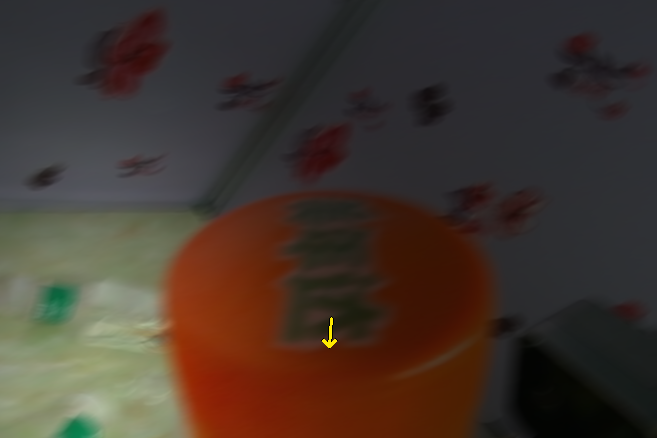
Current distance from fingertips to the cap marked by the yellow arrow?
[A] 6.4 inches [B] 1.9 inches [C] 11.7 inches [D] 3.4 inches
[B] 1.9 inches
